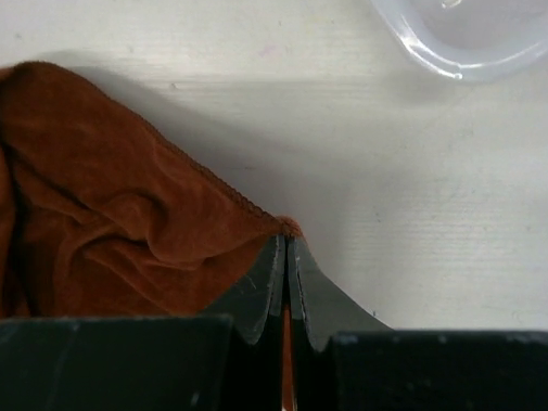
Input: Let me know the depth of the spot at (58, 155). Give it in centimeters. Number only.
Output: 33.7
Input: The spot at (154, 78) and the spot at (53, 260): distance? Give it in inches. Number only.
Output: 6.7
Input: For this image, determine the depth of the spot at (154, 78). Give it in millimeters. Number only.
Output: 314
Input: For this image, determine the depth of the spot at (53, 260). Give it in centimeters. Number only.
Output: 35.2
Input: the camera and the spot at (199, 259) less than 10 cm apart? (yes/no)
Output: no
